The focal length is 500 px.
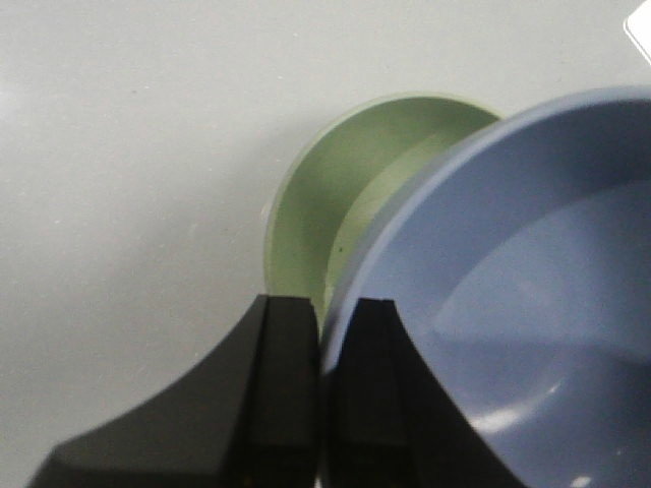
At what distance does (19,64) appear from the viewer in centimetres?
23.1

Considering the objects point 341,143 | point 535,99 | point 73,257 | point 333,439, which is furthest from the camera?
point 535,99

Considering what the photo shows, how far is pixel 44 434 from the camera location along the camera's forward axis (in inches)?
8.87

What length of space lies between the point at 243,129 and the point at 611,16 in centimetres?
21.9

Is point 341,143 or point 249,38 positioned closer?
point 341,143

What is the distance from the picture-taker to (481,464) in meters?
0.068

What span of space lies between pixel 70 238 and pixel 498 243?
188 mm

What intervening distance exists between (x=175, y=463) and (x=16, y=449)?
0.708 ft

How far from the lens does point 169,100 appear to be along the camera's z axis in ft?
0.793

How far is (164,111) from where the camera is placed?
0.241 meters

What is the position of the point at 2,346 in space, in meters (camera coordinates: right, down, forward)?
(-0.144, 0.056, 0.224)

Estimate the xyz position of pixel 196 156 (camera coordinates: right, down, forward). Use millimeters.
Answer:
(-63, -32, 243)

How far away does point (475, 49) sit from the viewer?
27.0 cm

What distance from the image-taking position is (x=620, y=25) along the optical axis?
11.30 inches

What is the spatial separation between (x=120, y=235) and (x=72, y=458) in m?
0.188

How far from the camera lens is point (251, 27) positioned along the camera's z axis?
25.1 cm

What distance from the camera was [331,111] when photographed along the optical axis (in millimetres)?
255

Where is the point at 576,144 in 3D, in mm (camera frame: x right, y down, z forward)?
(64, -20, 129)

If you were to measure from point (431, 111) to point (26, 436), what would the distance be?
0.750 ft

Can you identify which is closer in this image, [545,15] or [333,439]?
[333,439]

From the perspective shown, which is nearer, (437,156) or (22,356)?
(437,156)

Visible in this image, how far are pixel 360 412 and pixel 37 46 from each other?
236 mm

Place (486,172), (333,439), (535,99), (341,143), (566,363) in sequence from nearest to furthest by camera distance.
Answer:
1. (333,439)
2. (486,172)
3. (566,363)
4. (341,143)
5. (535,99)
